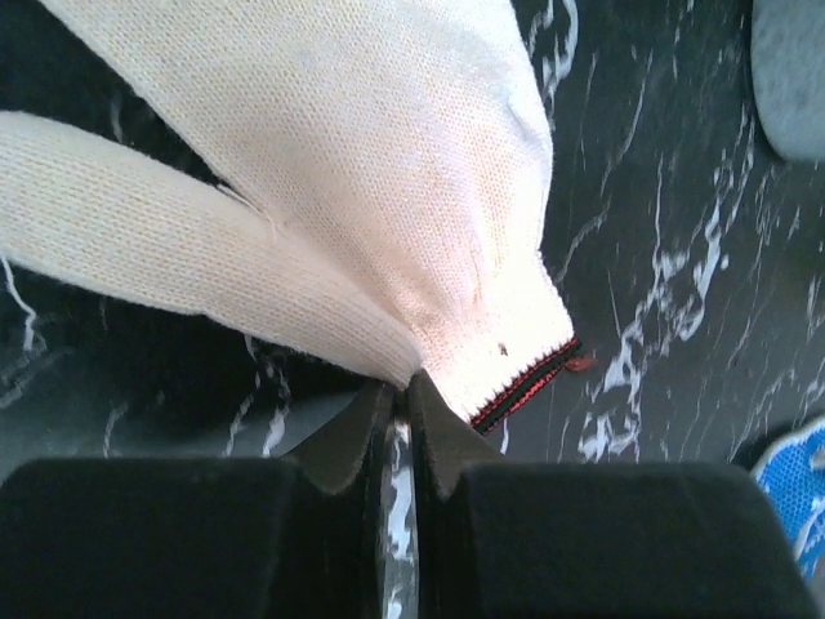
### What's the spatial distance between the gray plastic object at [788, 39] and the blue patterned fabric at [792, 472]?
0.275 metres

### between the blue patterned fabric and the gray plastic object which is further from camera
the blue patterned fabric

